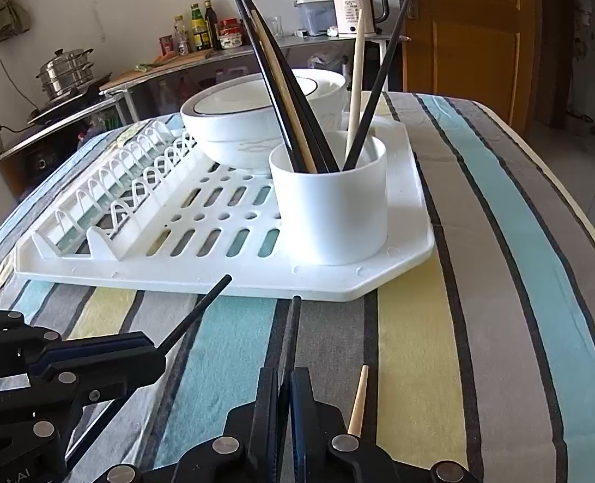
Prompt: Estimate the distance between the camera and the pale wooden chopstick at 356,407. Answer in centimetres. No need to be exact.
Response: 14 cm

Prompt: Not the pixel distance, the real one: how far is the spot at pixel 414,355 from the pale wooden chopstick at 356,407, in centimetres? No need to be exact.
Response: 4 cm

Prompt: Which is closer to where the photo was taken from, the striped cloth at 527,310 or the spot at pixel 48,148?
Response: the striped cloth at 527,310

